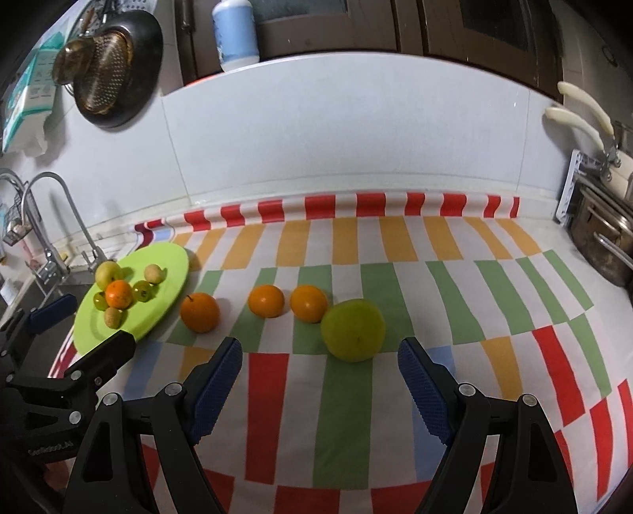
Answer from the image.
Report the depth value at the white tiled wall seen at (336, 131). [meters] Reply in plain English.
The depth at the white tiled wall seen at (336, 131) is 0.297 meters.
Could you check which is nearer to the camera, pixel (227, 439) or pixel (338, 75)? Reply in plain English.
In the depth comparison of pixel (227, 439) and pixel (338, 75), the closer one is pixel (227, 439).
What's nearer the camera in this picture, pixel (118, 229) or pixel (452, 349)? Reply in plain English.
In this photo, of pixel (118, 229) and pixel (452, 349), the one closer to the camera is pixel (452, 349).
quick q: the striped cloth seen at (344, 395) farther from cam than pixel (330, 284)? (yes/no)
no
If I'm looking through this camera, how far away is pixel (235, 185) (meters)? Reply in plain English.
The depth of pixel (235, 185) is 0.356 meters.
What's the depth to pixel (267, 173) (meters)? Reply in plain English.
The range from the camera to pixel (267, 173) is 0.343 meters.
